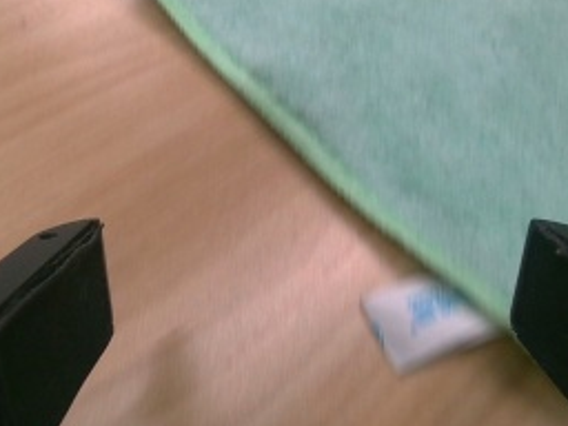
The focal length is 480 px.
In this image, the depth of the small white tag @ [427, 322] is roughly 5 in.
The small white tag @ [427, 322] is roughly 1 in across.
